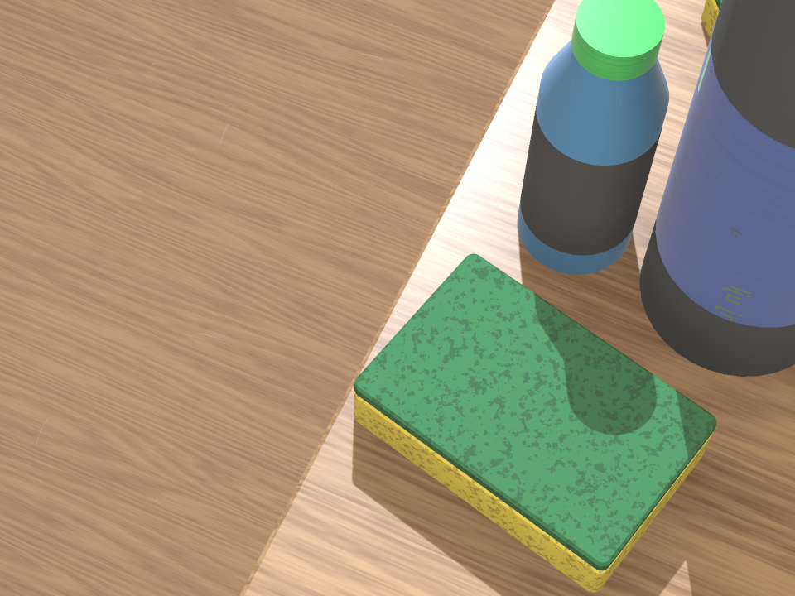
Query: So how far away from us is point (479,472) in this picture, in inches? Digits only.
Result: 23.9
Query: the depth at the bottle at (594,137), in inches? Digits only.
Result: 23.7
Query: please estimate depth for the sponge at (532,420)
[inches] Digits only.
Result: 24.3
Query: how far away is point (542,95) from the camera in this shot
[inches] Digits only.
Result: 24.0
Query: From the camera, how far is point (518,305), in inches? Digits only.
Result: 25.2
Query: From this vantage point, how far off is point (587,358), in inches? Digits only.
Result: 24.8
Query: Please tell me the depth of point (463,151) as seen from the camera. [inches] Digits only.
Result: 71.4
